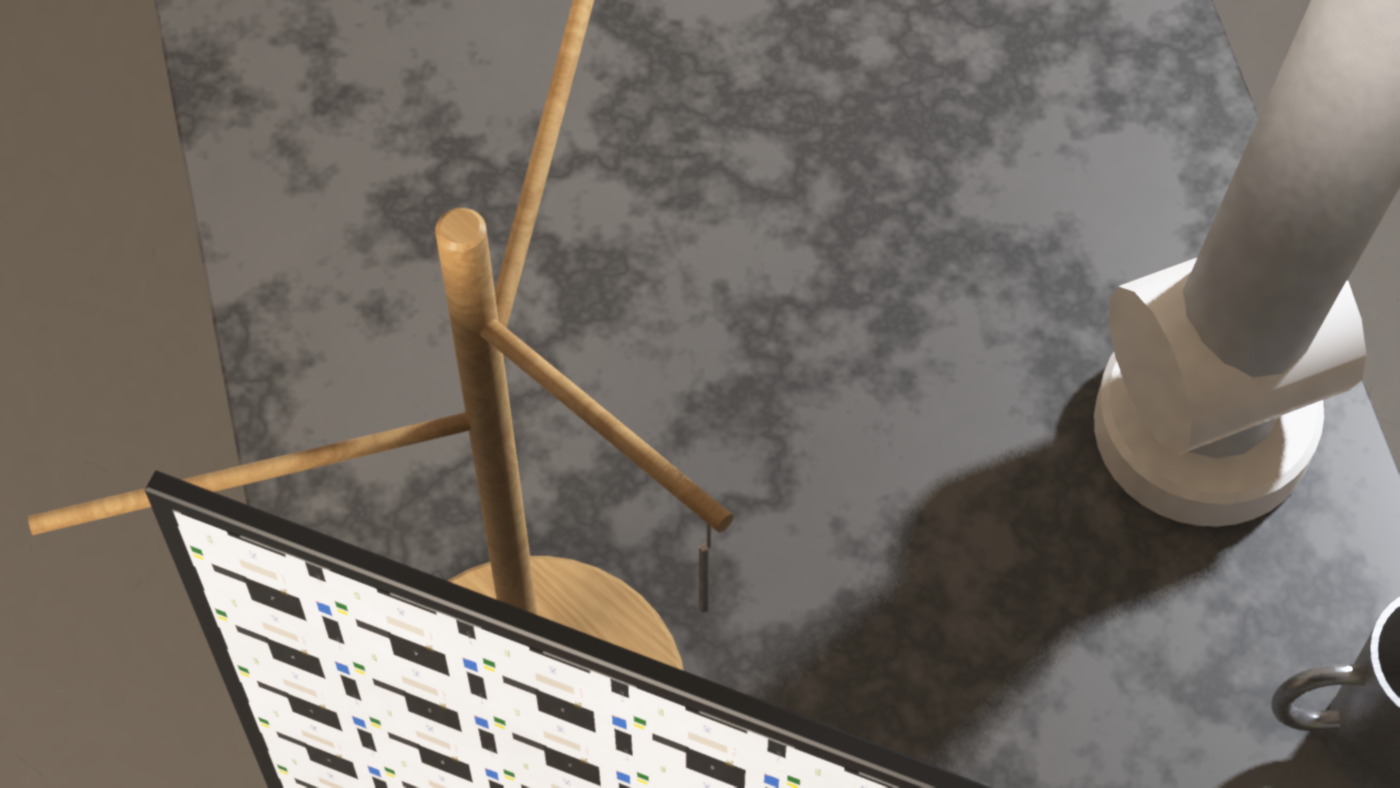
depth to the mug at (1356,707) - 1.3 m
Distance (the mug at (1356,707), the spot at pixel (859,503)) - 0.3 m
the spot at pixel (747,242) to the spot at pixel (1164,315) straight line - 0.3 m
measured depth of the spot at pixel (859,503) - 1.4 m
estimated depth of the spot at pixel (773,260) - 1.5 m
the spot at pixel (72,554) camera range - 2.3 m
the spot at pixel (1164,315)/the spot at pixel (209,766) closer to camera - the spot at pixel (1164,315)
